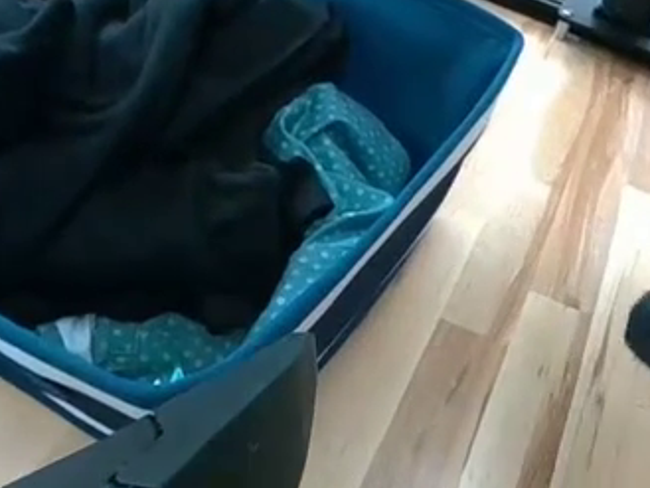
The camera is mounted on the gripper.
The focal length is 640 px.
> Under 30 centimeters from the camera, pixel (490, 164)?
Nope.
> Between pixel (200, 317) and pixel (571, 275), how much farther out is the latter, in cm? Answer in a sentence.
The gap is 9.3 centimeters.
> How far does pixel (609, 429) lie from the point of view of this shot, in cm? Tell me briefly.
Around 33.4 centimeters.
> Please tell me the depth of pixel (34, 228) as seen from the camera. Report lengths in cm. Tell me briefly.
Maybe 29.2 centimeters.
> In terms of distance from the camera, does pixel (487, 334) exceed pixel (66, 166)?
Yep.
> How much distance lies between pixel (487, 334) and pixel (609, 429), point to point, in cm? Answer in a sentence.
I'd say 8.8 centimeters.
